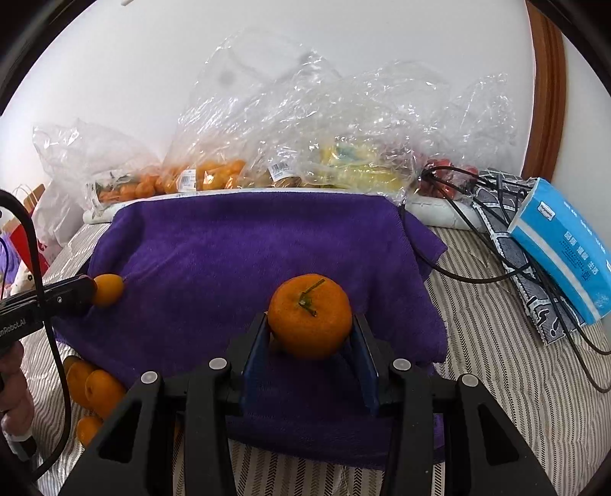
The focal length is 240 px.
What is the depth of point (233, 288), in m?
0.186
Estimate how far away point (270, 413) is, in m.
0.112
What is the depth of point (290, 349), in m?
0.107
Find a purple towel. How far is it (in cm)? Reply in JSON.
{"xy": [200, 264], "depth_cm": 21.0}
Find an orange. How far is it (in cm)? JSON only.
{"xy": [310, 314], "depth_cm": 10.2}
